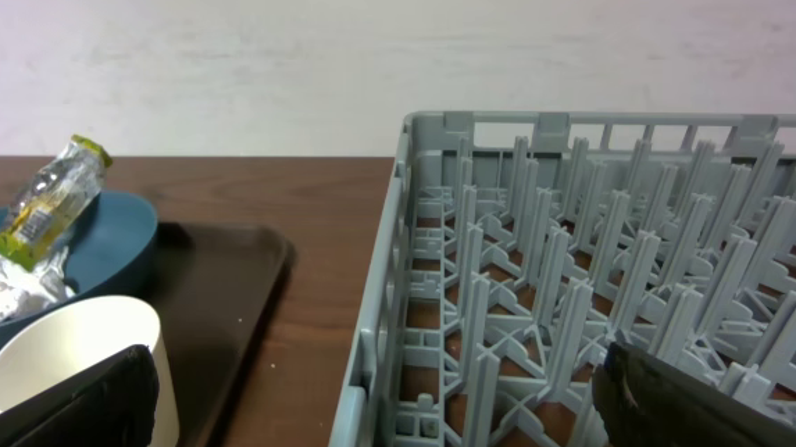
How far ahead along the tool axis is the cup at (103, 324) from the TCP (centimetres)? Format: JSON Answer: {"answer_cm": 12.3}
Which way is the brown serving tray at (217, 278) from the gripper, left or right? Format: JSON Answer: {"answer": "left"}
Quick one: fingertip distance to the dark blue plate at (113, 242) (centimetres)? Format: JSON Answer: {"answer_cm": 41.3}
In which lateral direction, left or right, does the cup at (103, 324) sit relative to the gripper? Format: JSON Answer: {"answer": "left"}
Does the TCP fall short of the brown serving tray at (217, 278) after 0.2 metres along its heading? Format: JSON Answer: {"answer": true}
